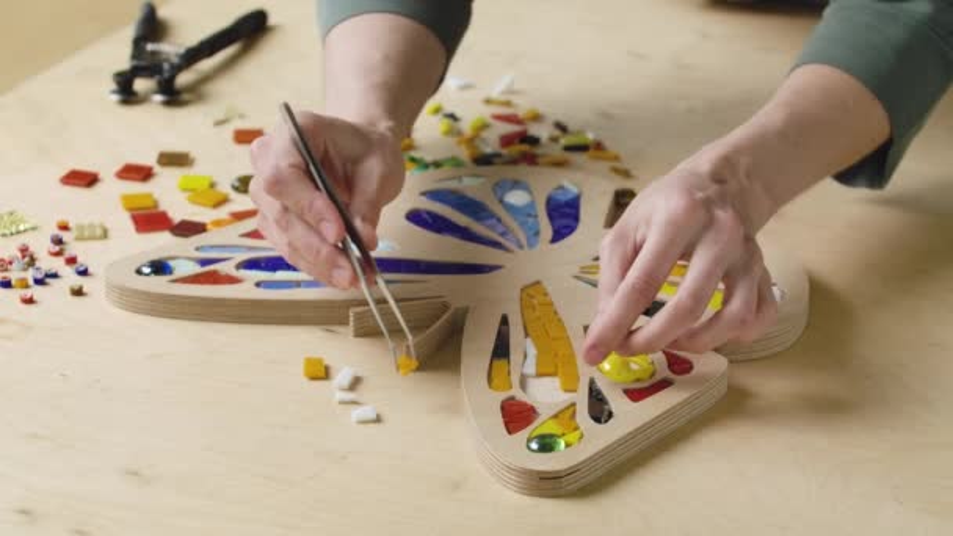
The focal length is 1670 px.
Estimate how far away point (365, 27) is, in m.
0.984
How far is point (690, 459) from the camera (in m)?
0.814
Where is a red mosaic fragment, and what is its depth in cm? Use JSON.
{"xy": [209, 278], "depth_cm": 90.4}
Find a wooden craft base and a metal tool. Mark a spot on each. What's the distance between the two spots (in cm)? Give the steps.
Wooden craft base: at (483, 317), depth ~ 88.3 cm
Metal tool: at (353, 240), depth ~ 83.3 cm
Offset in the image plane ~ 7.6 cm
Depth offset = 88.3 - 83.3 = 5.0 cm
Straight-line distance = sqrt(offset in the image plane**2 + depth offset**2) = sqrt(7.6**2 + 5.0**2) = 9.1 cm
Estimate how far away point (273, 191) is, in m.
0.853
